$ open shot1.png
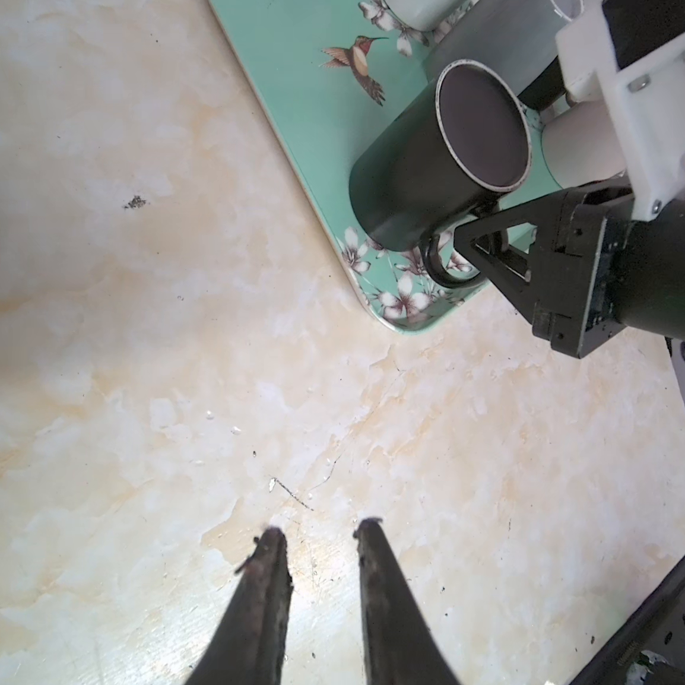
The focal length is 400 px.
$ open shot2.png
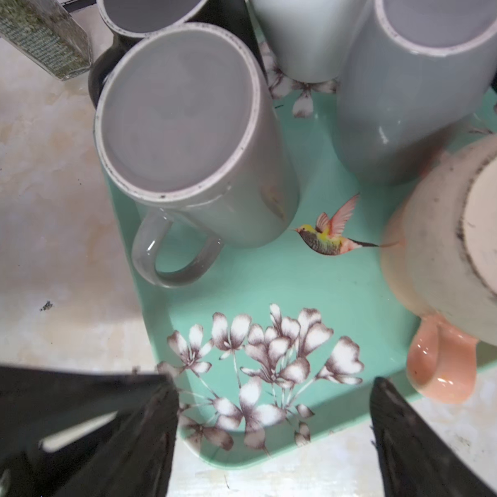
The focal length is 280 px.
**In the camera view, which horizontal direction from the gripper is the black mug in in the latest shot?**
Left.

